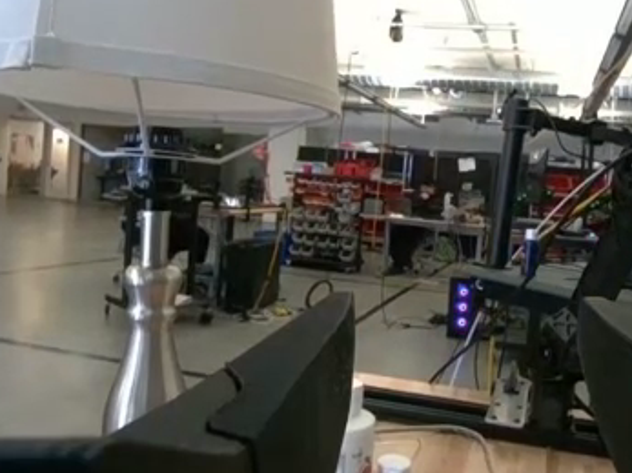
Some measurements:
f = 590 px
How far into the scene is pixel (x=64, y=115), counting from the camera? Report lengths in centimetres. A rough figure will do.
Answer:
I'd estimate 54 centimetres.
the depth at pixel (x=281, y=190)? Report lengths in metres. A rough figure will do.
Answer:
The camera is 5.54 metres from pixel (x=281, y=190).
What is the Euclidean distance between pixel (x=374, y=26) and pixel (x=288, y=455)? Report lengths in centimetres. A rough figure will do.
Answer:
roughly 574 centimetres
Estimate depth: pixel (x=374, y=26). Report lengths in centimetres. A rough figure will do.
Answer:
It's 542 centimetres away.
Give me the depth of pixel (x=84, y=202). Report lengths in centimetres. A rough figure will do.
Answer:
Estimated at 676 centimetres.
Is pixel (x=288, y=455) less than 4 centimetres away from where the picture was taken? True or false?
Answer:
false
